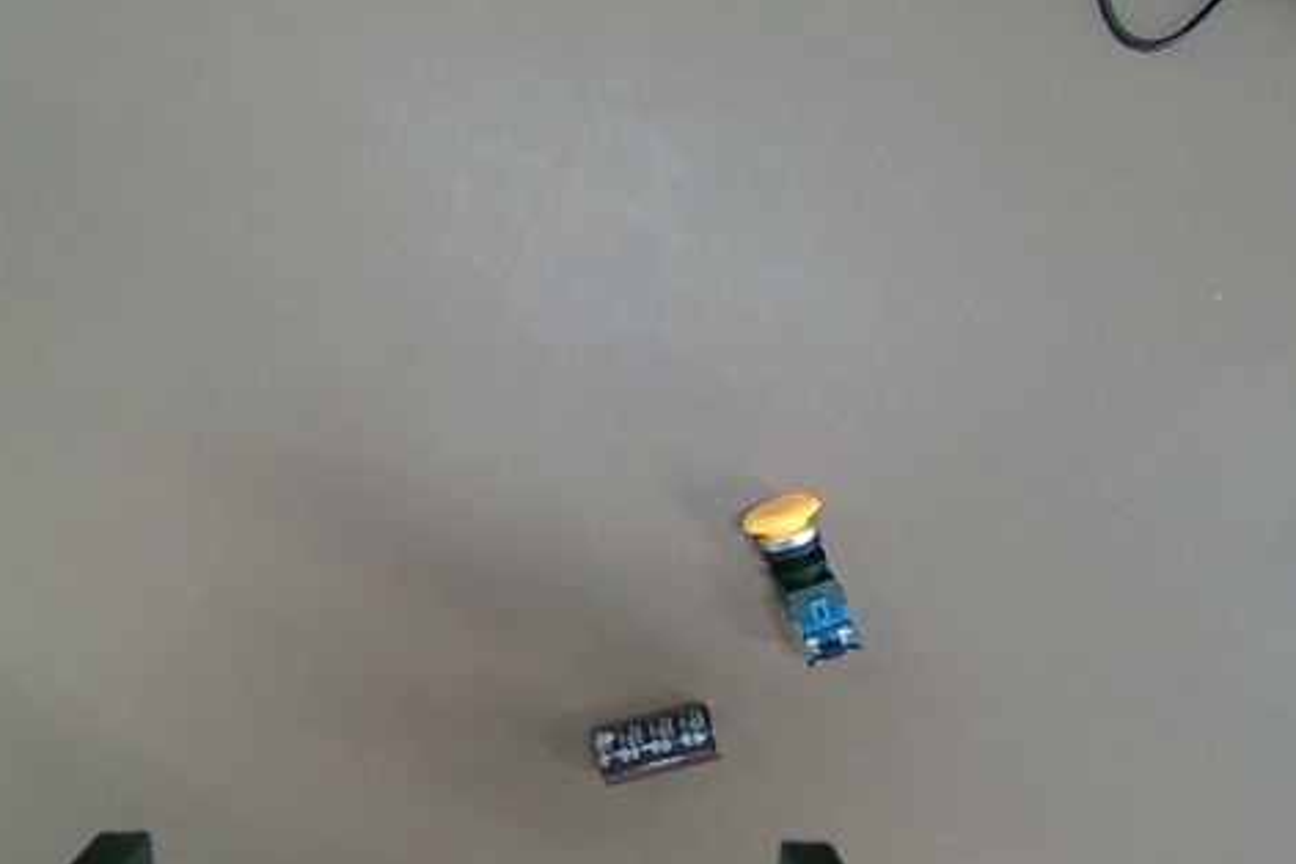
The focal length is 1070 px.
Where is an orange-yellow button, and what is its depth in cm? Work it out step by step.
Position in the image: (788, 515)
Opposite edges: (744, 529), (822, 503)
Size in pixels = sqrt((822 - 744)**2 + (529 - 503)**2) = 82 px
Actual size ~ 4.0 cm
Depth = focal length * actual size / size in pixels = 1070 * 4.0 / 82 = 52.2 cm
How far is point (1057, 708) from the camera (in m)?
0.556
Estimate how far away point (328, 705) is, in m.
0.574
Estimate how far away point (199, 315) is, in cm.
55.3
